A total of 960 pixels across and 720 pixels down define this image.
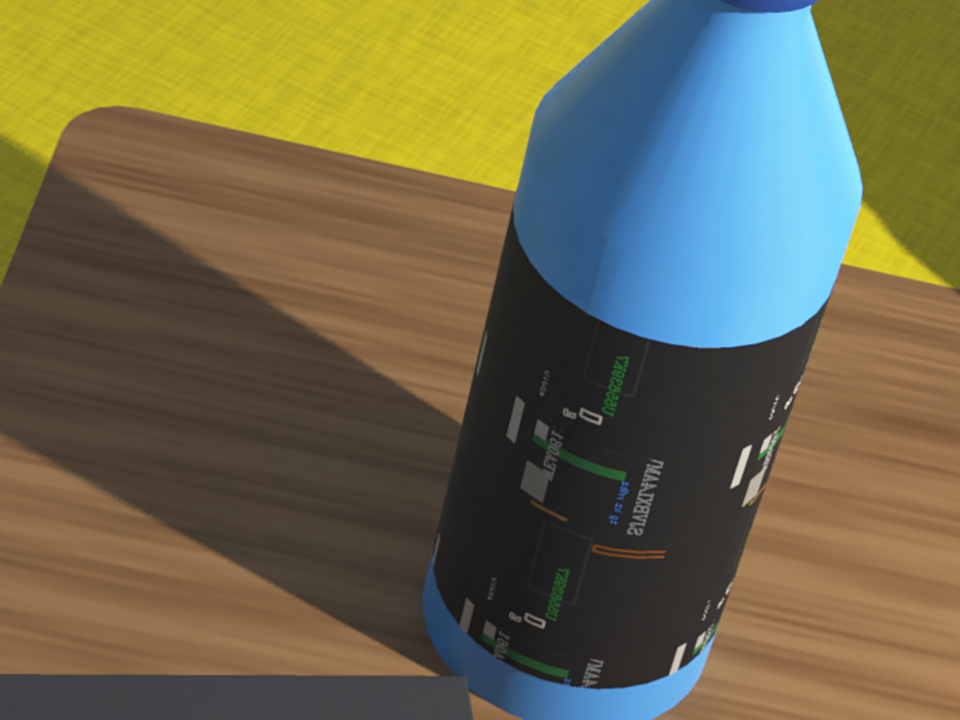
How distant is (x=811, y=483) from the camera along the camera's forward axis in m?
0.730

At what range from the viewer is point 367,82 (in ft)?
2.680

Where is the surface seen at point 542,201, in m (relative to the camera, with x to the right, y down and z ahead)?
(0.012, -0.031, 0.577)

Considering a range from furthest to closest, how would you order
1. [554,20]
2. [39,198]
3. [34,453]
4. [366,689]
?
1. [554,20]
2. [39,198]
3. [34,453]
4. [366,689]

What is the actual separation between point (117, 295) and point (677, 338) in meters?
0.208

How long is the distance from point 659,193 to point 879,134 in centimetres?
29.3

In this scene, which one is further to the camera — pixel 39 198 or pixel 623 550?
pixel 39 198

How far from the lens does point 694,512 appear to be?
61.3 cm

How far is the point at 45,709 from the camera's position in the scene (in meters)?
0.591

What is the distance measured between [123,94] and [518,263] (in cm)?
23.4

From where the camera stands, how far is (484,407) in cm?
62.1

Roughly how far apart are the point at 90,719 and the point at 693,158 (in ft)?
0.548

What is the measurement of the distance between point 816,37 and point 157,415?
217mm

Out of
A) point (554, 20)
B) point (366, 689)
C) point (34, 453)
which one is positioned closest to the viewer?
point (366, 689)

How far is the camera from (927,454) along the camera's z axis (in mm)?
745

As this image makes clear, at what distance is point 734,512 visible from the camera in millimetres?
623

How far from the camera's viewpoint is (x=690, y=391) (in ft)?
1.921

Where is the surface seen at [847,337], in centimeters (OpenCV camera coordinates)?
(9.7, -0.6, 77.2)

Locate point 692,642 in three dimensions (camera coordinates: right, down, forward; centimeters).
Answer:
(4.8, 6.3, 65.2)

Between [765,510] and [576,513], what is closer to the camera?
[576,513]

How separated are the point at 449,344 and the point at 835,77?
0.580 feet

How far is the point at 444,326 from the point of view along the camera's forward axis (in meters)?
0.749

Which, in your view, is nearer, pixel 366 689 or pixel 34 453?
pixel 366 689
